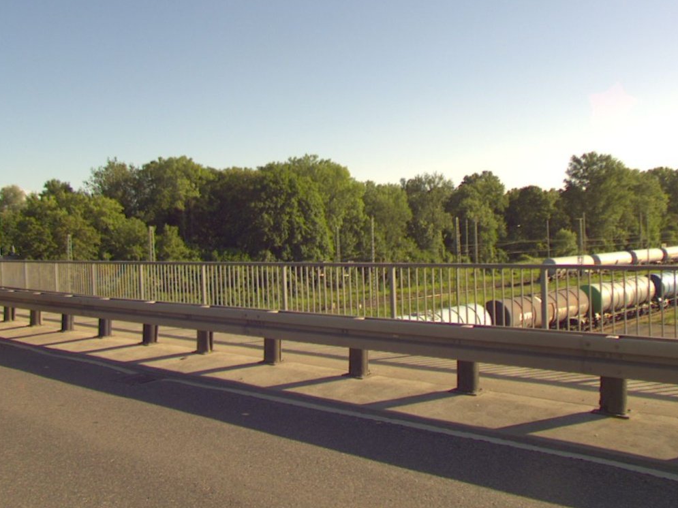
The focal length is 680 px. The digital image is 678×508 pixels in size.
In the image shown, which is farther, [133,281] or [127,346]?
[133,281]

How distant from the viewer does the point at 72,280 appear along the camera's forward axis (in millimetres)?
17400

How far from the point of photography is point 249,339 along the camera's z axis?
9.90 m

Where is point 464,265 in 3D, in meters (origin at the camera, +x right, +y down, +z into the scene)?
(1.71, 0.15, 9.50)

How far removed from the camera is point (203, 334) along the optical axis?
29.4 ft

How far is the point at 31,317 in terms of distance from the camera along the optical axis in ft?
41.0

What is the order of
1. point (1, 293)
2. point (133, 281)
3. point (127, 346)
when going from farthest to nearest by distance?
point (133, 281) > point (1, 293) > point (127, 346)

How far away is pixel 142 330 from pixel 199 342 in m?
2.03

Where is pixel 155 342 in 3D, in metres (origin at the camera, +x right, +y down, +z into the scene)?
(-2.74, 1.27, 9.98)

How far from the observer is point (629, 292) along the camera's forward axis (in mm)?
8263

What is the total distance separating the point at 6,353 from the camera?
10.2 m

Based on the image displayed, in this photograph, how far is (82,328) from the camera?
39.3 feet

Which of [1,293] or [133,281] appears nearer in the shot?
[1,293]

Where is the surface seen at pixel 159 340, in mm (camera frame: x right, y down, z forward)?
(-2698, 1253, 10063)

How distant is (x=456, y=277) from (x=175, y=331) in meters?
4.66

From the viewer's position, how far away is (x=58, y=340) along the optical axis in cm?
1082

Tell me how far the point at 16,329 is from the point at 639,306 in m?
10.3

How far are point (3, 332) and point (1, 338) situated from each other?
0.50 meters

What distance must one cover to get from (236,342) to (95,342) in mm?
2385

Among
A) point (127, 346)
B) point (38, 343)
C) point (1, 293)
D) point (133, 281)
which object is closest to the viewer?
point (127, 346)

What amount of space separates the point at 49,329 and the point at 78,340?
5.82 ft

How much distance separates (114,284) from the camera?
626 inches
